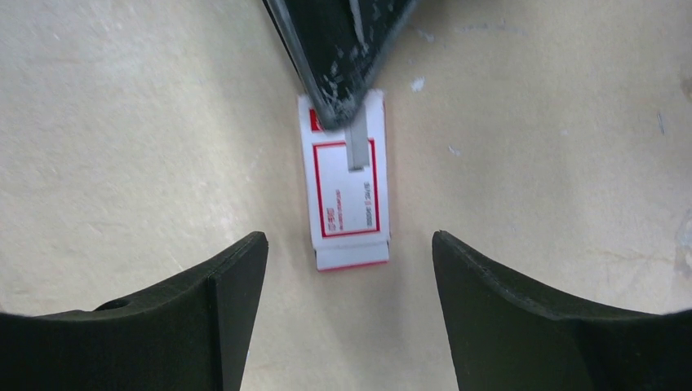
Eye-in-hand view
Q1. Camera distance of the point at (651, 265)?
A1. 0.206 m

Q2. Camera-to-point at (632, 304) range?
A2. 0.211 m

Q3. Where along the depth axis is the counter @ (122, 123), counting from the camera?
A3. 0.156 m

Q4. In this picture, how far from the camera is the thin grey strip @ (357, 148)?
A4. 0.155 m

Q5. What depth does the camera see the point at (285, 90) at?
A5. 0.160 m

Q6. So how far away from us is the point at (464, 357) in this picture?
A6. 0.107 m

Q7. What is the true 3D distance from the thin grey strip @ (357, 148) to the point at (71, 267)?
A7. 0.149 m

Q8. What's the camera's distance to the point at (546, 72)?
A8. 0.171 m

